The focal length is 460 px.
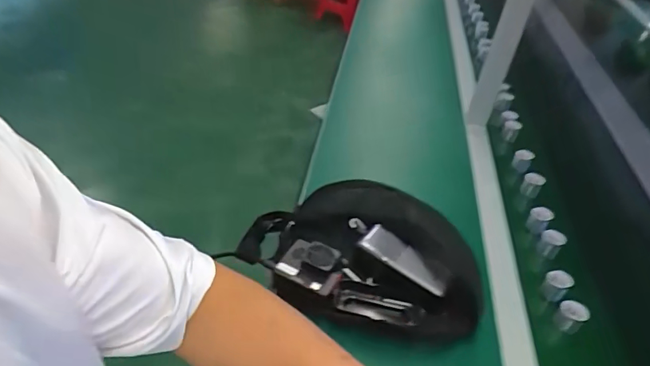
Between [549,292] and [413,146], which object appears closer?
[549,292]

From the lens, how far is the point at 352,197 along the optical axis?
27.14 inches

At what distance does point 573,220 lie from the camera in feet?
4.049

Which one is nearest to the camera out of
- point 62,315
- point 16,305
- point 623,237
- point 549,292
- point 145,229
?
point 16,305

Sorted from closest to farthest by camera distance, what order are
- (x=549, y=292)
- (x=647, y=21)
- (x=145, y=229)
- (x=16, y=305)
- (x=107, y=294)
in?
(x=16, y=305) < (x=107, y=294) < (x=145, y=229) < (x=549, y=292) < (x=647, y=21)

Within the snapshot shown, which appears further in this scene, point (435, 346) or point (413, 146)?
point (413, 146)

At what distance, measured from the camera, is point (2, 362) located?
236 mm

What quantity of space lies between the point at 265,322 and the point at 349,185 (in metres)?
0.341

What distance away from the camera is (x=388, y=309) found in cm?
59.5

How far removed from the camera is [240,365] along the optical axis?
1.278 ft

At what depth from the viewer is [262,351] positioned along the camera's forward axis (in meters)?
0.377

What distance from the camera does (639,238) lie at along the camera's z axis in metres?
1.173

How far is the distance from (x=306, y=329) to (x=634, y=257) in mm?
1154

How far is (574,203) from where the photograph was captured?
4.012ft

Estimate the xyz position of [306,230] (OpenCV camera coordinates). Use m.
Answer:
(-0.026, 0.068, 0.662)

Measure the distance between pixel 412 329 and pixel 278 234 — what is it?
9.15 inches

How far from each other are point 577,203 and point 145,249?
1181mm

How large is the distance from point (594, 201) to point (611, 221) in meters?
0.064

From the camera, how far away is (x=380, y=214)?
661 mm

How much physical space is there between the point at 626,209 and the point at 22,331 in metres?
1.299

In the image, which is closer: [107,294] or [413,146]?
[107,294]

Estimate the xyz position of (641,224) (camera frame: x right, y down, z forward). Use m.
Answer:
(0.806, 0.106, 1.163)

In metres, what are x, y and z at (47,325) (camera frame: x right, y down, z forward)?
(-0.162, 0.083, 0.266)
